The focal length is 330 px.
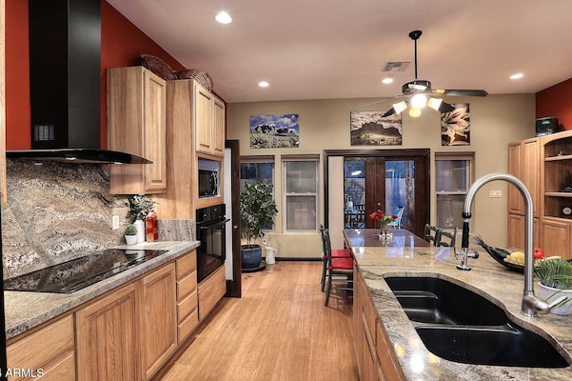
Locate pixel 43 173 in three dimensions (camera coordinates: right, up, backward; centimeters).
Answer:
(-159, 11, -209)

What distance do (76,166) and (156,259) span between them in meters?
0.93

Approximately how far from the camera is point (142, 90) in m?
2.65

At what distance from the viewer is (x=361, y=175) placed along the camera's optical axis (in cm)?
602

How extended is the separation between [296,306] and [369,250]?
163 centimetres

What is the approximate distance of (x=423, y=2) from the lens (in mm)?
2706

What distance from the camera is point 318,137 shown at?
594 centimetres

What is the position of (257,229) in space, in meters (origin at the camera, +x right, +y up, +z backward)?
(-0.49, -0.66, -5.55)

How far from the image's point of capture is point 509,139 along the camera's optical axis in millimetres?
5736

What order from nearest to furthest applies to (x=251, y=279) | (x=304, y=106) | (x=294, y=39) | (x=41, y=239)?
(x=41, y=239) < (x=294, y=39) < (x=251, y=279) < (x=304, y=106)

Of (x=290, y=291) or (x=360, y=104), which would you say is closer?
(x=290, y=291)

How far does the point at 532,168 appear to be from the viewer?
5.13m

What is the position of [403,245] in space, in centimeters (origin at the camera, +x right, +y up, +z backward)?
(108, -50, -303)

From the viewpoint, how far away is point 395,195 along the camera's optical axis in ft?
19.8

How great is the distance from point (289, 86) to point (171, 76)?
2.24 metres

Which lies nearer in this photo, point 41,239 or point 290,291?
point 41,239

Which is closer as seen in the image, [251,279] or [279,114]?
[251,279]

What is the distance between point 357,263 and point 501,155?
4.95 metres

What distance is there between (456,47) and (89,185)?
3.93m

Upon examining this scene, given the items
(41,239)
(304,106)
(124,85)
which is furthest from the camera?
(304,106)

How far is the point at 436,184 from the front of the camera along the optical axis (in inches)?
234

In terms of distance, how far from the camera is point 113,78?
2655 millimetres

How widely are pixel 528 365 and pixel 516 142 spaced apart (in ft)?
18.0
